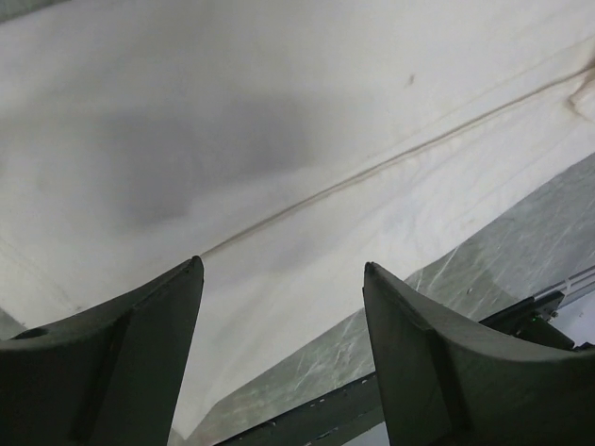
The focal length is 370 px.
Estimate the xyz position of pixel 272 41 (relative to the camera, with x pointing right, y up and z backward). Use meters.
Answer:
(-0.011, 0.078, -0.158)

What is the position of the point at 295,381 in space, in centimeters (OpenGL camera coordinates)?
(-0.2, -13.7, -31.7)

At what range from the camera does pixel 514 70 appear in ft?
0.809

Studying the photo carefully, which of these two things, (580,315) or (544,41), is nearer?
(544,41)

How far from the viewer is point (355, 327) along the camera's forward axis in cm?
31.8

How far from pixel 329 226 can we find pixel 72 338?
0.582 feet

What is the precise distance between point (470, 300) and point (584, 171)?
18.1cm

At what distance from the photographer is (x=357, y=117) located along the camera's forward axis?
200mm

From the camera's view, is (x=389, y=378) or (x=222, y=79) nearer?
(x=389, y=378)

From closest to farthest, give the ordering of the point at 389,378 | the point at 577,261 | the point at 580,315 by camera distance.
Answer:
1. the point at 389,378
2. the point at 577,261
3. the point at 580,315

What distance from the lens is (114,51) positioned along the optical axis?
13.1 centimetres

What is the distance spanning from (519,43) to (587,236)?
15.57 inches

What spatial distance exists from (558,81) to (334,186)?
208 mm

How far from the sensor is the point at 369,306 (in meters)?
0.140

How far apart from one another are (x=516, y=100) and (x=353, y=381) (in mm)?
290

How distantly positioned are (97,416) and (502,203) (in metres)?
0.342

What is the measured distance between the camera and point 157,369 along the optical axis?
0.103 meters

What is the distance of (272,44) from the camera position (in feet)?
0.521

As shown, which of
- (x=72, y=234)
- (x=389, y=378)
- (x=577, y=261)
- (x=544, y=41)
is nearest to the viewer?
(x=389, y=378)

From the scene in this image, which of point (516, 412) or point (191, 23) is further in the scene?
point (191, 23)

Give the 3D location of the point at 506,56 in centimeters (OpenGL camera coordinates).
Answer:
(13.5, 10.8, -23.6)

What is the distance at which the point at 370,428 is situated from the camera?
17.94 inches

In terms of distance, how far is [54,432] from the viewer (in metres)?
0.065
